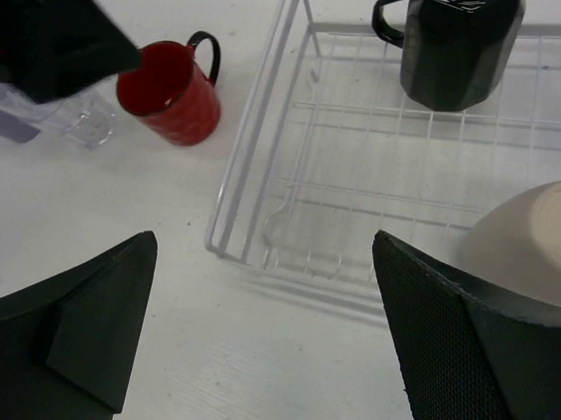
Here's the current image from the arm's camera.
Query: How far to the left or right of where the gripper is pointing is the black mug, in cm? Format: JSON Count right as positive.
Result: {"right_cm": 12.9}
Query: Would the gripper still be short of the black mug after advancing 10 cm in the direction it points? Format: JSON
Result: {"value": true}
